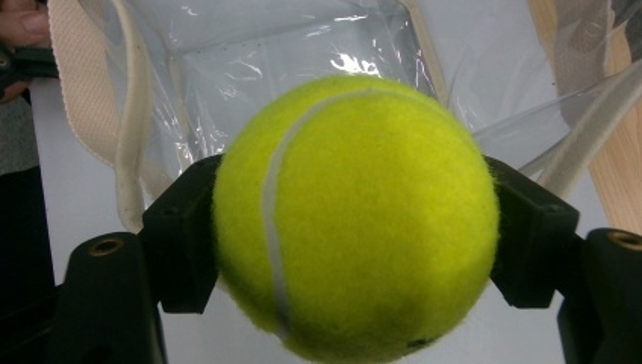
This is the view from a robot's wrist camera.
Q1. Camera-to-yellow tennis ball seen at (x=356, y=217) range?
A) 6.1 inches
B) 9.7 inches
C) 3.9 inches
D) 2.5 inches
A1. D

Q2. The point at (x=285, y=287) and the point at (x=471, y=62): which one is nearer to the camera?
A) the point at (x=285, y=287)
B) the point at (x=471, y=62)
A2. A

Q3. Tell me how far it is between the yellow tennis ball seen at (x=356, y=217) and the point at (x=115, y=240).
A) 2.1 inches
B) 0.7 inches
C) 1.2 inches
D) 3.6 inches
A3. A

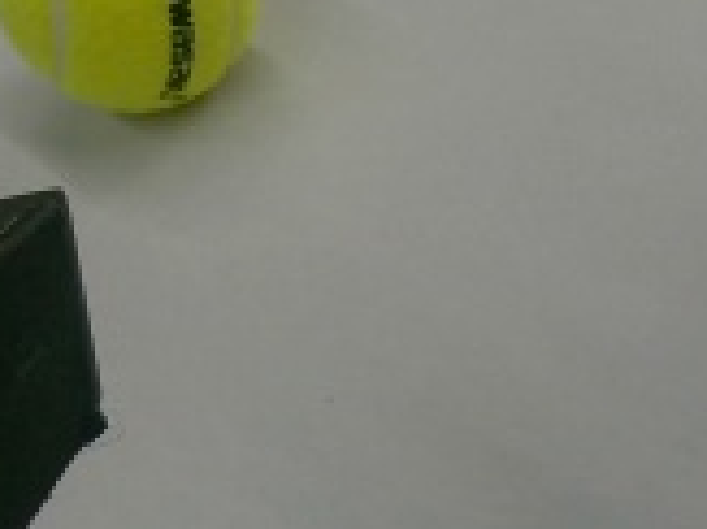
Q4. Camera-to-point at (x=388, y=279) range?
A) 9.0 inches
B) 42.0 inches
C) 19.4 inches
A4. A

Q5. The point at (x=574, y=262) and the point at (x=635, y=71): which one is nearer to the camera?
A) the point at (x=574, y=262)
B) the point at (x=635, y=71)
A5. A

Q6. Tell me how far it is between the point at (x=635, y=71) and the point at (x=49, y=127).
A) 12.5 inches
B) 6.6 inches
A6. B

